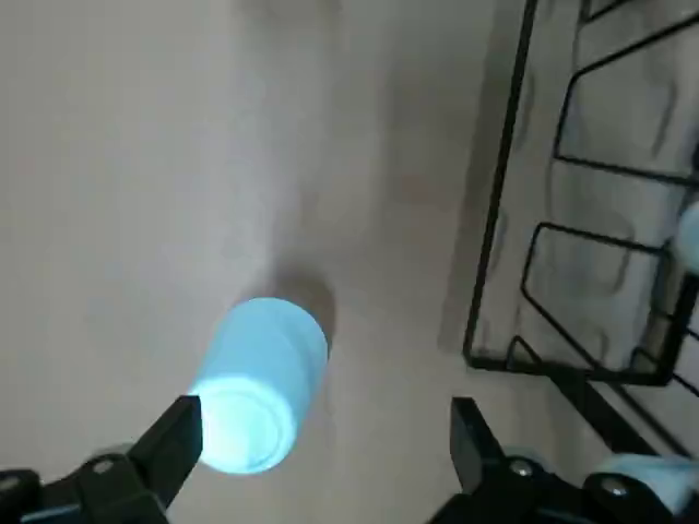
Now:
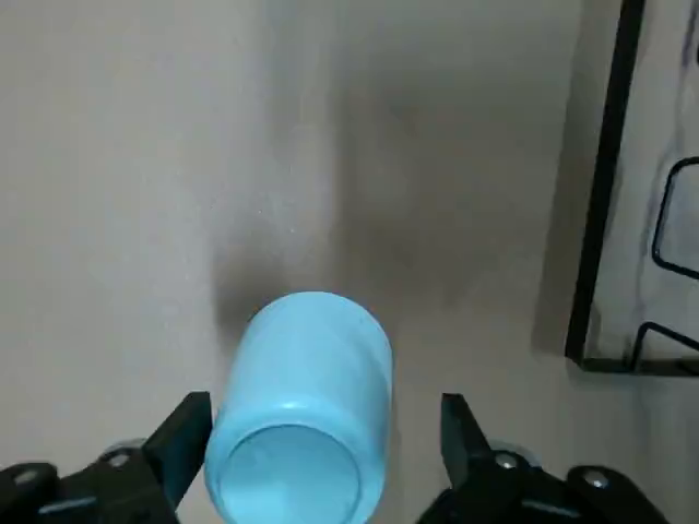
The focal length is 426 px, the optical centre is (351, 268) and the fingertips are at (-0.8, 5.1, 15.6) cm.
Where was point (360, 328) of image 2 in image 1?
[301, 326]
